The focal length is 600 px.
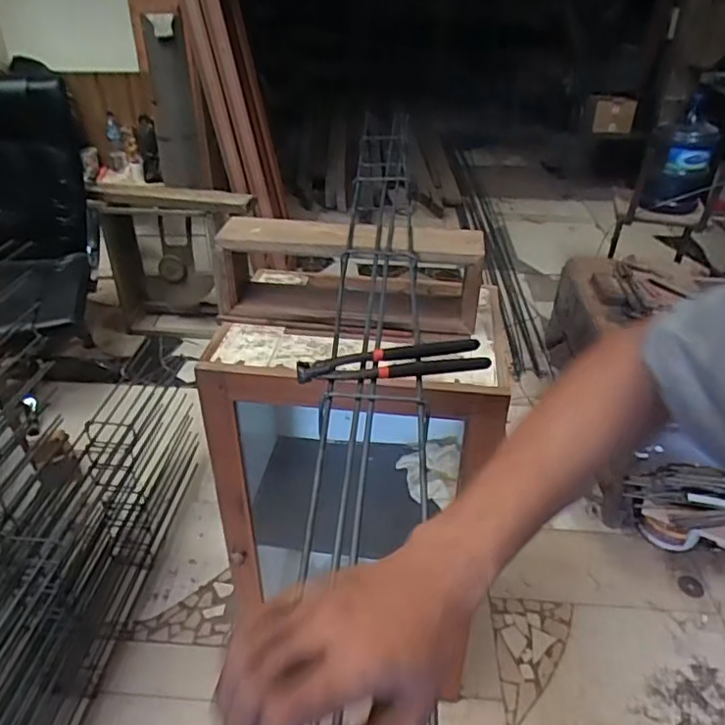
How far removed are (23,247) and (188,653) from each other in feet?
6.032

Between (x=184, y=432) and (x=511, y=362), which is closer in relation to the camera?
(x=184, y=432)

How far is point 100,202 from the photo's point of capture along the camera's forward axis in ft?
8.155

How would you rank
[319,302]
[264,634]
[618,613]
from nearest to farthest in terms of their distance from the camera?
[264,634] → [319,302] → [618,613]

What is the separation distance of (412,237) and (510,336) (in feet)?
5.977

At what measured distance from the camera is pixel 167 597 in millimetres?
1657

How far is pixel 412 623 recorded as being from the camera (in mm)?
290

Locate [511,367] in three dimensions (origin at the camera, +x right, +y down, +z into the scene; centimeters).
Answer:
(64.9, 2.3, 261.6)

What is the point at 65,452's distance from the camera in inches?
78.24

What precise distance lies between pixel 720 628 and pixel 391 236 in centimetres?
140.4

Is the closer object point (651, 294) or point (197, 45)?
point (651, 294)

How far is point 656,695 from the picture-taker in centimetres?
146.6

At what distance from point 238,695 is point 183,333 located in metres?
2.714

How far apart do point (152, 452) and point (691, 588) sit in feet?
5.400

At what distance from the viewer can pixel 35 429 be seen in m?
2.201

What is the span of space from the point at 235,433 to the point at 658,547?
139.9cm

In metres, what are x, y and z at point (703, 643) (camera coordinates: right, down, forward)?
(0.888, 0.730, 1.582)

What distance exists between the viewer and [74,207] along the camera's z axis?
2457 millimetres

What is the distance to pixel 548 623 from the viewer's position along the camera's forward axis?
5.310 ft

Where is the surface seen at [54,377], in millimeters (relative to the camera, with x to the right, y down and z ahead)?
(-1254, 62, 2421)

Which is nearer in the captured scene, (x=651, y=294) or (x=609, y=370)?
(x=609, y=370)

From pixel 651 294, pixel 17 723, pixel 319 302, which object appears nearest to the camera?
pixel 319 302

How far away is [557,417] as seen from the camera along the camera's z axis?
0.386 metres
